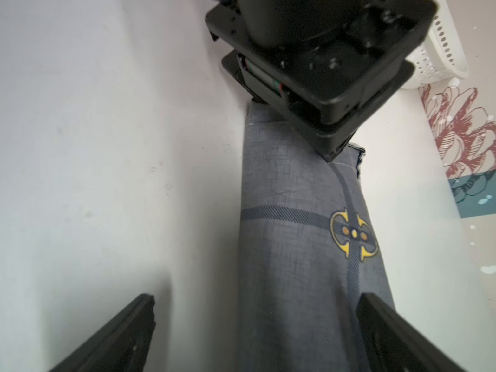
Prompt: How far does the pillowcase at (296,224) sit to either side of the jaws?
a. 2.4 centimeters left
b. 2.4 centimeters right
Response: b.

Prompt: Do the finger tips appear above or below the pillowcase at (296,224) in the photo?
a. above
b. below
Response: b.

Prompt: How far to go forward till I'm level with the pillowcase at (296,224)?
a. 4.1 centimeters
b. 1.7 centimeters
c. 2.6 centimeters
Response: a.

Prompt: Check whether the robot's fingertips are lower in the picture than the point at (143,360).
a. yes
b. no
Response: b.

